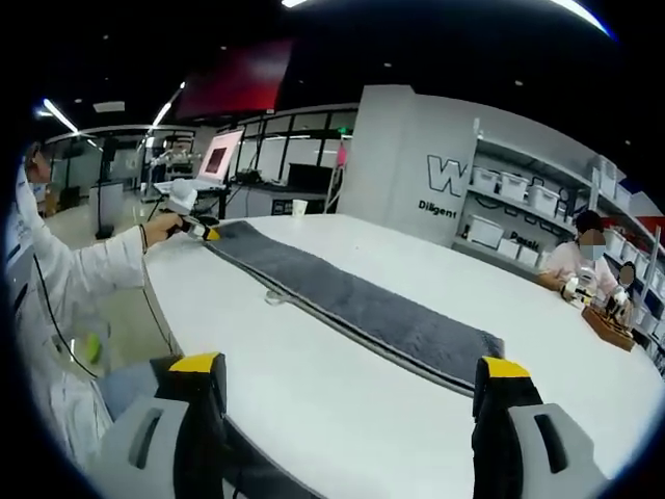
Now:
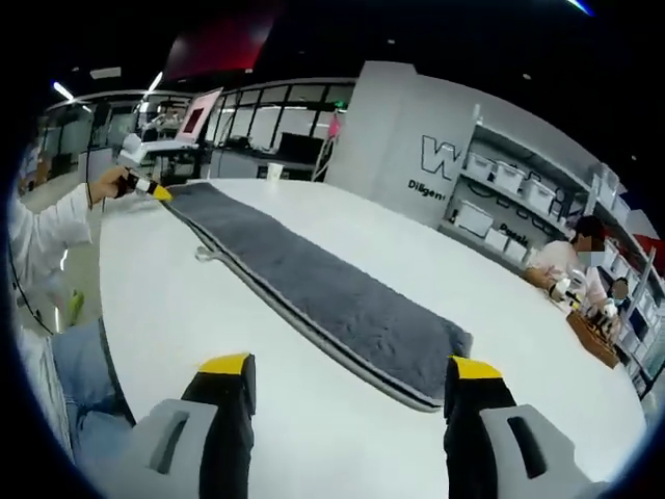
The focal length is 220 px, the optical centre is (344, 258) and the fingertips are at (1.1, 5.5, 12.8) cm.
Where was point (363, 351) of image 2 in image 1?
[431, 362]
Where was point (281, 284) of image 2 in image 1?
[353, 319]
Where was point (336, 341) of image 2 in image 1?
[410, 358]
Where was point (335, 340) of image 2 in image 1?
[409, 357]
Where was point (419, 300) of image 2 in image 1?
[457, 318]
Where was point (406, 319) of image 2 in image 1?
[454, 334]
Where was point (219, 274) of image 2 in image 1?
[294, 316]
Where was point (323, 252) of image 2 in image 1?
[376, 286]
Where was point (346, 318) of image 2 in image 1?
[410, 340]
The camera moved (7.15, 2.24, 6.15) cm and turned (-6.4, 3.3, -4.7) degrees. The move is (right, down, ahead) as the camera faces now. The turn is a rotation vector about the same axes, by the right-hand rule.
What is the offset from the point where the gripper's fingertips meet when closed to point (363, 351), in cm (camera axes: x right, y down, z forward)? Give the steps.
Match in image 1: (431, 362)
Lens distortion: too large to triangulate
Estimated depth ≈ 21.7 cm
Right of the camera ≈ 2.0 cm
Down from the camera ≈ 9.8 cm
From the fingertips = (right, down, depth) − fingertips = (2.0, 9.8, 21.7) − (1.1, 5.5, 12.8) = (0.9, 4.3, 8.9) cm
Between the fingers? no
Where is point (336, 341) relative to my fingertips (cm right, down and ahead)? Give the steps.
Match in image 1: (410, 358)
Lens distortion: too large to triangulate
Estimated depth ≈ 22.0 cm
Right of the camera ≈ -0.8 cm
Down from the camera ≈ 8.7 cm
From the fingertips = (right, down, depth) − fingertips = (-0.8, 8.7, 22.0) − (1.1, 5.5, 12.8) = (-1.9, 3.2, 9.2) cm
Between the fingers? no
